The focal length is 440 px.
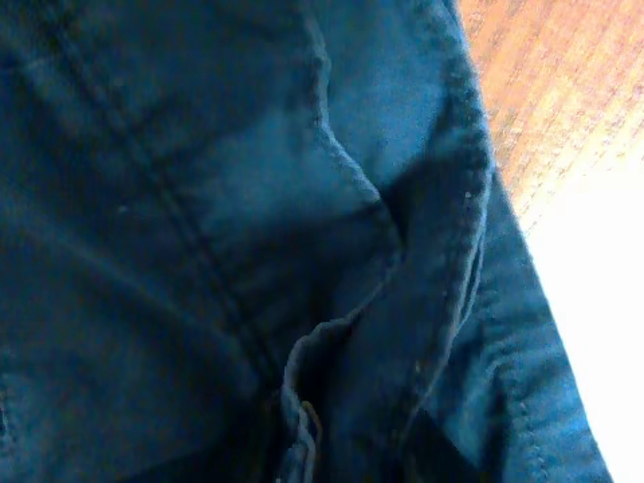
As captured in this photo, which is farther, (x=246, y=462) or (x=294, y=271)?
(x=294, y=271)

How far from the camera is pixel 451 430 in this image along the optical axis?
3.65 inches

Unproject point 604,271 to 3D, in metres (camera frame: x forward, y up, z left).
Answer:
(0.088, -0.006, -0.058)

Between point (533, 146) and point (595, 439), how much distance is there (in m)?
0.06

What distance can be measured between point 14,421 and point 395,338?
0.09 m

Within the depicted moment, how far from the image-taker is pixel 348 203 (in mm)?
93

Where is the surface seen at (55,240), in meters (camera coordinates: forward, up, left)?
(0.101, 0.000, 0.061)

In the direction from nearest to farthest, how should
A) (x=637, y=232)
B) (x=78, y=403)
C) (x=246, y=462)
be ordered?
(x=246, y=462)
(x=637, y=232)
(x=78, y=403)

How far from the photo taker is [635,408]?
0.292 ft

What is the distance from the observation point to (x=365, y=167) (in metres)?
0.09

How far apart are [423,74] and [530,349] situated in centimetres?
6.1

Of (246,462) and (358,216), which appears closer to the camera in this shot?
(246,462)

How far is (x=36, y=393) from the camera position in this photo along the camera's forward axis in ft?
0.35

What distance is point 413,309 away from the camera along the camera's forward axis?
0.09 metres

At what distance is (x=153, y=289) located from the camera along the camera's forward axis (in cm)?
10.1

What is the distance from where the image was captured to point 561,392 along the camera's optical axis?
0.299 ft

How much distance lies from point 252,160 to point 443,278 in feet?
0.15

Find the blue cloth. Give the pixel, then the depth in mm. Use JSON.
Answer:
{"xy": [169, 201], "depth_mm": 97}
